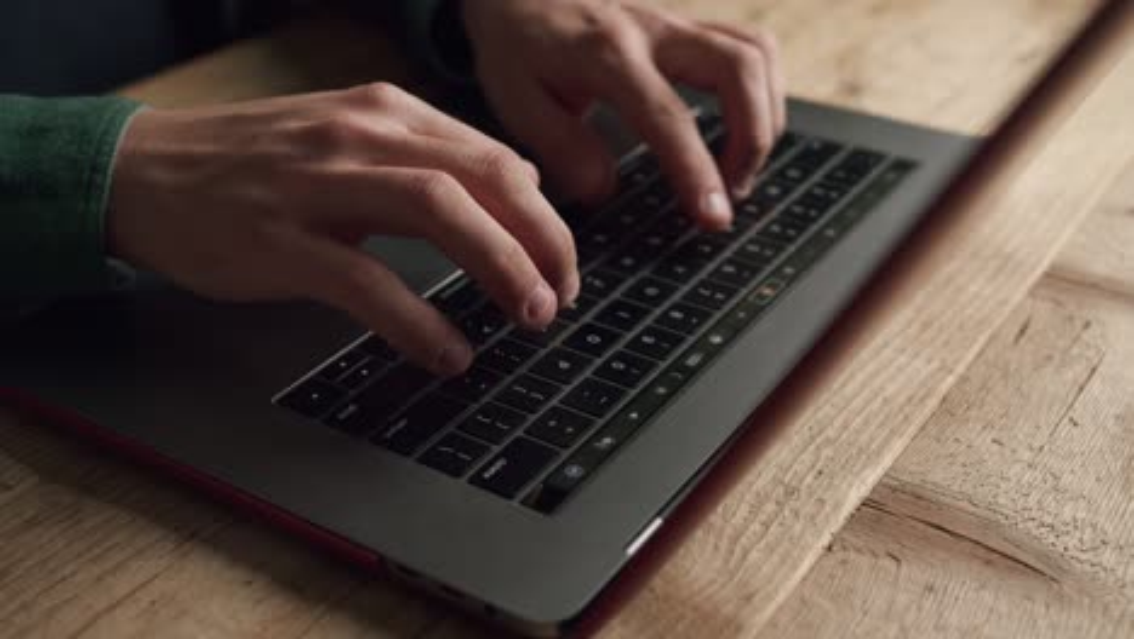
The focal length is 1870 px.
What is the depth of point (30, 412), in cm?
64.9
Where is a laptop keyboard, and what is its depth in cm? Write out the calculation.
Location: (606, 330)
Opposite edges: (384, 446), (907, 160)
Size in pixels = √((907 − 384)² + (446 − 160)²) = 596 px
True size ≈ 21.0 cm
Distance = focal length × true size / size in pixels = 1870 × 21.0 / 596 = 65.9 cm
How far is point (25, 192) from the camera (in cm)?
66.6
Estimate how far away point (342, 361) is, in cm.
65.3
